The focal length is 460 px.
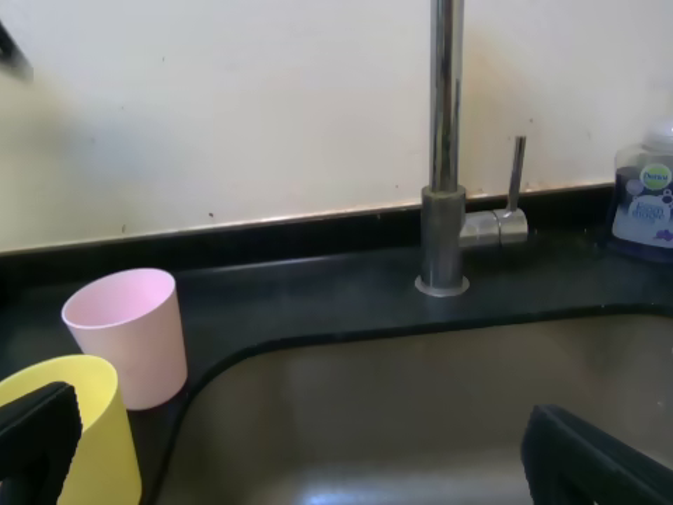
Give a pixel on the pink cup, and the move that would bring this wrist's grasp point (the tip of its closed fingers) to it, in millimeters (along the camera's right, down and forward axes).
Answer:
(128,337), offset (-125, 18, 184)

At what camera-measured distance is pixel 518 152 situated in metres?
0.41

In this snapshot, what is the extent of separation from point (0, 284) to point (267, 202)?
1.007 ft

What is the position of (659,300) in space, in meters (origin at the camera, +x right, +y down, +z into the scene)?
(0.250, 0.038, 0.375)

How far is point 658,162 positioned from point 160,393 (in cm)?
44.7

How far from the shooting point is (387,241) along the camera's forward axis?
482mm

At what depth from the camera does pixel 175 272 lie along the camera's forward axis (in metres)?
0.48

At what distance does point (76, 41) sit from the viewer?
1.329 feet

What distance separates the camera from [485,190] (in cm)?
49.1

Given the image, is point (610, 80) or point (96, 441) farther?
point (610, 80)

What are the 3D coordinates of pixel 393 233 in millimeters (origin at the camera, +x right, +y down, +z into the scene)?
(57, -19, 480)

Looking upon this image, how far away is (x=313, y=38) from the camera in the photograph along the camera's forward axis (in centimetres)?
42.0

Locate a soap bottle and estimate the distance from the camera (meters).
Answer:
[659,190], 0.412 meters

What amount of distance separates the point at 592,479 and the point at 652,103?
1.650 feet

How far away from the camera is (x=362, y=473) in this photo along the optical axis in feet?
1.13

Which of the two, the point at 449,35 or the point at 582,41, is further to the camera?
the point at 582,41

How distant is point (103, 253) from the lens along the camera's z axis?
47.1 centimetres

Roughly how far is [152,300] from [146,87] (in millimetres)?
217

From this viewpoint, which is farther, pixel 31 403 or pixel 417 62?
pixel 417 62
